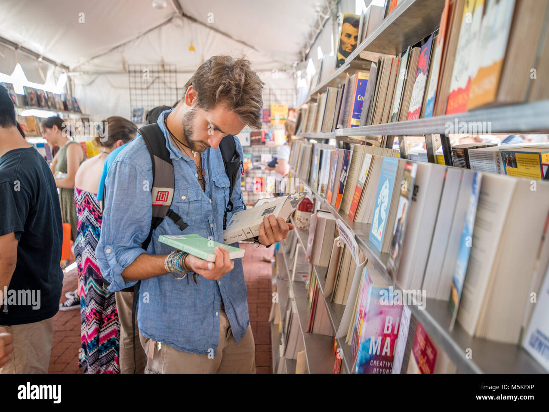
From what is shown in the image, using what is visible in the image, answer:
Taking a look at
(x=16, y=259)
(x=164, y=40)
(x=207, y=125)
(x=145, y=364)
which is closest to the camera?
(x=207, y=125)

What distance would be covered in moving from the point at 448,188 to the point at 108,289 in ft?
4.28

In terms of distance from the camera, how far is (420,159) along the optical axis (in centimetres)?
137

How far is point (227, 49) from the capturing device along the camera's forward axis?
19.8 ft

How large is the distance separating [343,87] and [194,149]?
99cm

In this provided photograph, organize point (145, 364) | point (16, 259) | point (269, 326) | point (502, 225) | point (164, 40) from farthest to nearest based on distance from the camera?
point (164, 40) → point (269, 326) → point (145, 364) → point (16, 259) → point (502, 225)

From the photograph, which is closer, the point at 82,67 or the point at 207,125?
the point at 207,125

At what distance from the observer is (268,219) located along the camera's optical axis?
54.8 inches

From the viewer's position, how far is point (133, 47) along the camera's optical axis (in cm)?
620

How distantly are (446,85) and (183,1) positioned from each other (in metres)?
5.52

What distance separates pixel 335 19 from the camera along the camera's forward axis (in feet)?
11.3

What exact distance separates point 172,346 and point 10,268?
2.87 feet

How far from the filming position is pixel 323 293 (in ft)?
5.14

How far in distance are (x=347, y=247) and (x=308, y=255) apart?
1.56 ft

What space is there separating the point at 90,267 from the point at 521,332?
2.65 metres

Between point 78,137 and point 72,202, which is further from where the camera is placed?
point 78,137

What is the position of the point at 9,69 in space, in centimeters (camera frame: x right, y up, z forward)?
(-378, 196, 463)

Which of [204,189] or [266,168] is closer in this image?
[204,189]

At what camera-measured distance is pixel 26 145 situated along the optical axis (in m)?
1.70

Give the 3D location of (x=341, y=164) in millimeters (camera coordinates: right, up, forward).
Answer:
(323, 200, 1548)

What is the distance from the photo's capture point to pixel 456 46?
0.76 meters

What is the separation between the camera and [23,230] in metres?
1.56

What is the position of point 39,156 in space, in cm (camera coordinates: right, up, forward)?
(-126, 27, 174)
